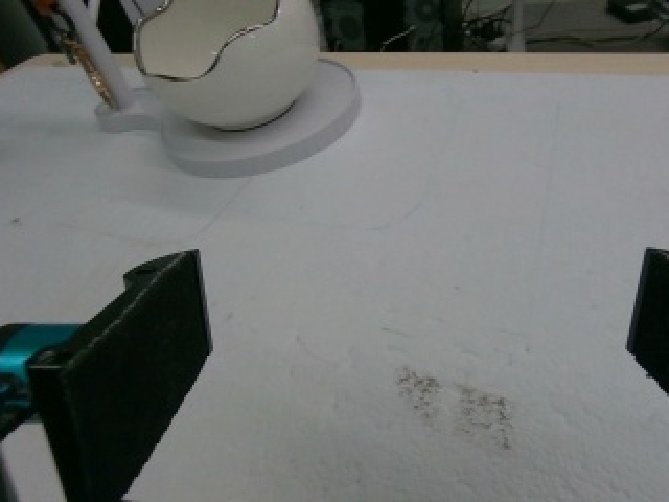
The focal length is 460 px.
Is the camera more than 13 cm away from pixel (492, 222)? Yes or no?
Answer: yes
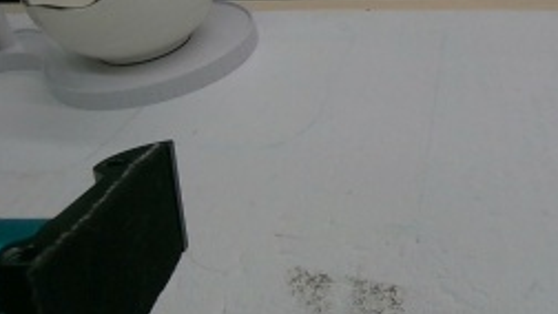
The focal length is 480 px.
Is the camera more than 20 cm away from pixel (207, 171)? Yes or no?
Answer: yes
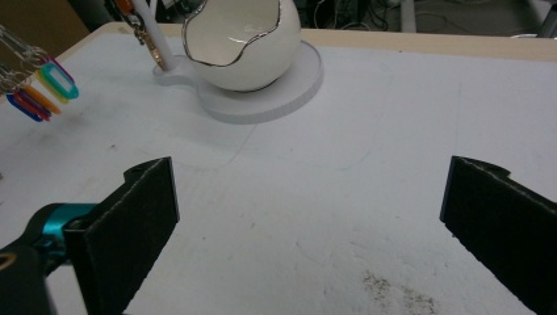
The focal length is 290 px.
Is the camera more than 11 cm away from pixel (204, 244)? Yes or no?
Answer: yes
